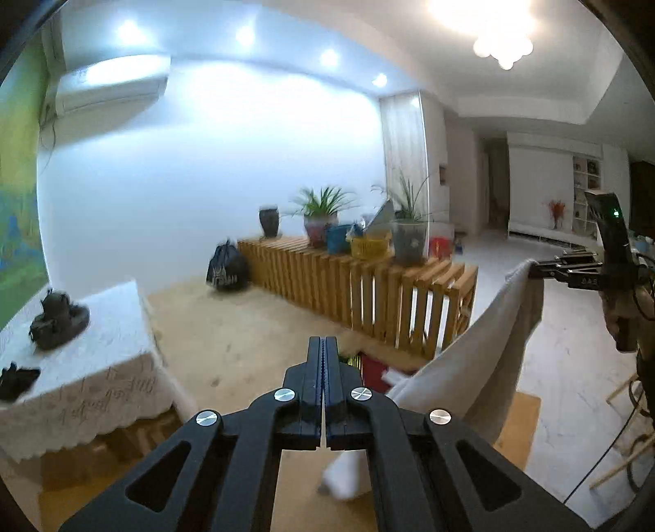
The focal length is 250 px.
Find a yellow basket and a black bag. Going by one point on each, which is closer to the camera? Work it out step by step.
Yellow basket: pixel (364, 248), depth ≈ 91.3 cm
Black bag: pixel (228, 272), depth ≈ 142.1 cm
Comparison: 91.3 < 142.1
Answer: yellow basket
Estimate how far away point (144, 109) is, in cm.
110.0
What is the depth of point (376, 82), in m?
2.21
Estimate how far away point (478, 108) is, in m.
2.75
